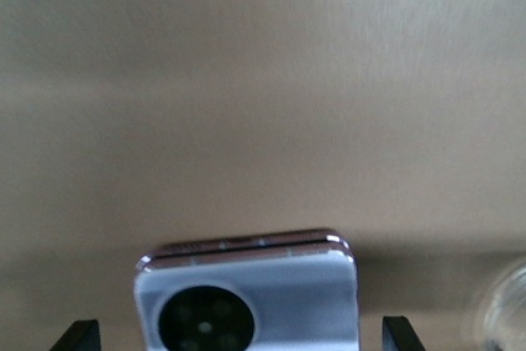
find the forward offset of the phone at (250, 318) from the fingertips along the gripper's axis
0.5cm
